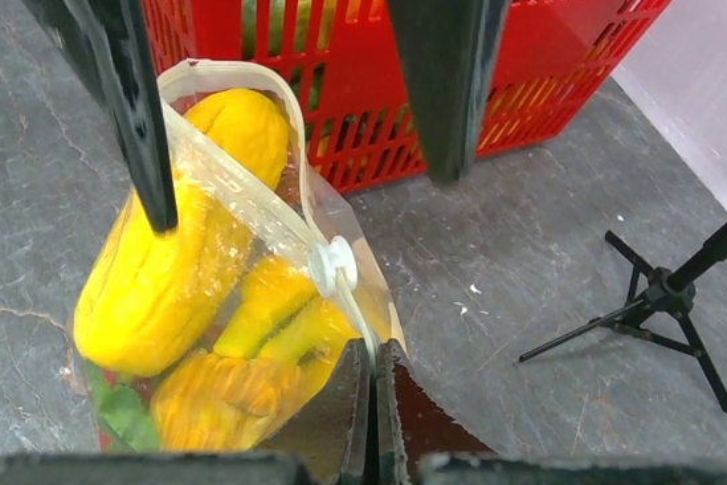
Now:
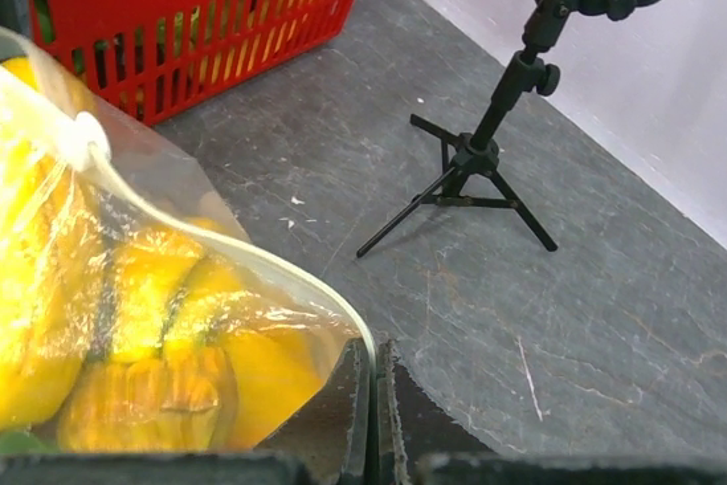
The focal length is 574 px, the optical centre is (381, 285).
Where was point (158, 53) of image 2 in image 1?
[392, 130]
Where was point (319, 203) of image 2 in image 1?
[495, 297]
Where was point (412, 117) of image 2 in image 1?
[608, 233]
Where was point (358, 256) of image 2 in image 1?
[520, 360]
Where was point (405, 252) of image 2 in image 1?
[568, 369]
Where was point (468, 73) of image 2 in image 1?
[677, 200]
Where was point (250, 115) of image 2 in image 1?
[452, 197]
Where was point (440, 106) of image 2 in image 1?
[639, 228]
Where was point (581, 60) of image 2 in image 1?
out of view
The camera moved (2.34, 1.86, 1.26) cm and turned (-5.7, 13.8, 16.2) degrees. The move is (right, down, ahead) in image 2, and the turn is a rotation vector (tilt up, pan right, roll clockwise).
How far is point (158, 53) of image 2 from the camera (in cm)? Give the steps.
Match in image 1: (392, 130)
Lens distortion: small
With the camera's turn undone = (392, 130) rotated by (5.7, -13.8, -16.2) degrees = (196, 84)
Shift in x = 196 - 158 = 38 px
Pixels from centre = 196 - 381 = -185 px
Depth = (focal length * move right - pixels from centre * move ahead) / shift = (574 * 2.34 - (-185) * 1.26) / 38 = (1343.16 - (-233.1)) / 38 = 1576.26 / 38 = 41.5 cm
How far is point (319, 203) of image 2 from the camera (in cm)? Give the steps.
Match in image 1: (495, 297)
Lens distortion: small
With the camera's turn undone = (495, 297) rotated by (5.7, -13.8, -16.2) degrees = (348, 228)
Shift in x = 348 - 319 = 29 px
Pixels from centre = 348 - 381 = -33 px
Depth = (focal length * move right - pixels from centre * move ahead) / shift = (574 * 2.34 - (-33) * 1.26) / 29 = (1343.16 - (-41.58)) / 29 = 1384.74 / 29 = 47.7 cm
